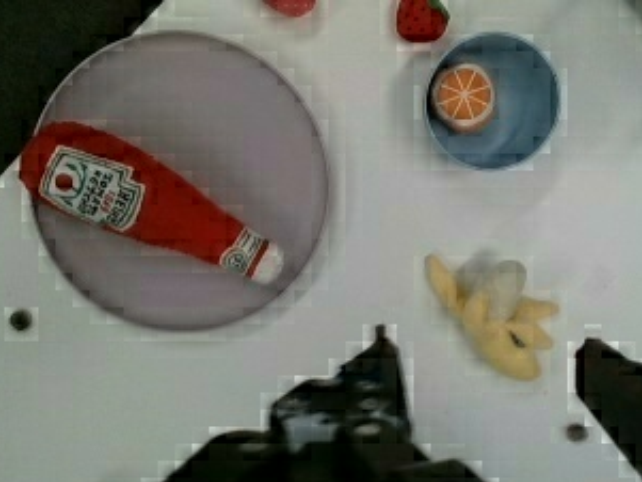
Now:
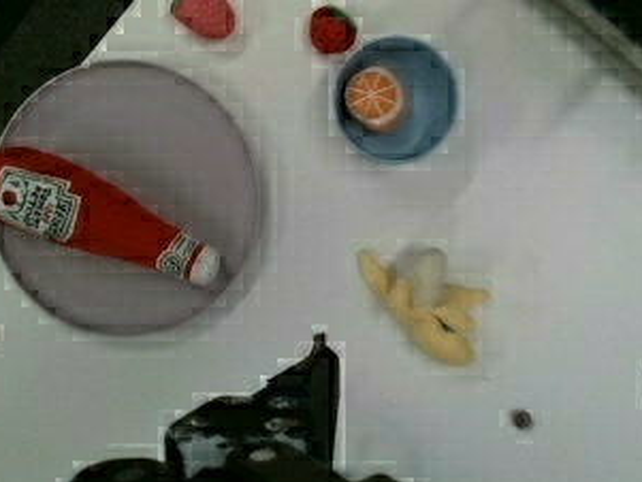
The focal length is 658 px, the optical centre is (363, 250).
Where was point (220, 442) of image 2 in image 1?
on the gripper
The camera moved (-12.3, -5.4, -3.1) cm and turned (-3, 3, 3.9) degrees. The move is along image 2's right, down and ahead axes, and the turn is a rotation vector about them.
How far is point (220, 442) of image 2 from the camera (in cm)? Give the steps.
Same point in image 1: it moves with the camera, so can't triangulate
Depth by eye ≈ 10.6 cm
